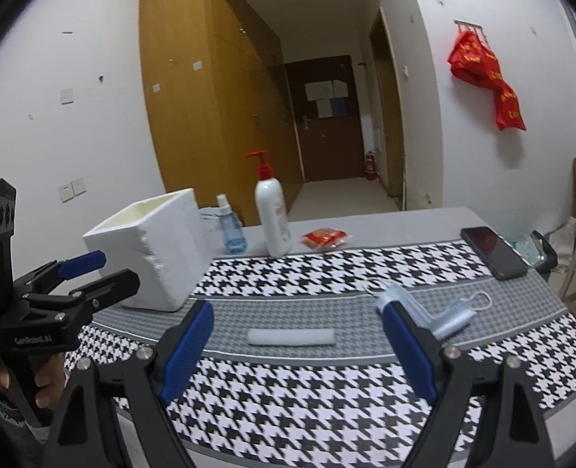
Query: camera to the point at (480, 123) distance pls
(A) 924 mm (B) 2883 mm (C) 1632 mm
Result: (A) 924 mm
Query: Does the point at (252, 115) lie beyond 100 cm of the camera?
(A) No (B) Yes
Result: (B) Yes
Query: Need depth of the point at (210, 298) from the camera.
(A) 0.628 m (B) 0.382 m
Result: (B) 0.382 m
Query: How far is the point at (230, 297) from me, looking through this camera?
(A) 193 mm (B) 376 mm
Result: (B) 376 mm
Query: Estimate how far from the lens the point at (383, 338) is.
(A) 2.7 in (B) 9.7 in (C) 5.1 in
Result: (B) 9.7 in
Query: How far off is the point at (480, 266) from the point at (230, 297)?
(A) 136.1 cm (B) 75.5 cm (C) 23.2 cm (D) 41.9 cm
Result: (D) 41.9 cm
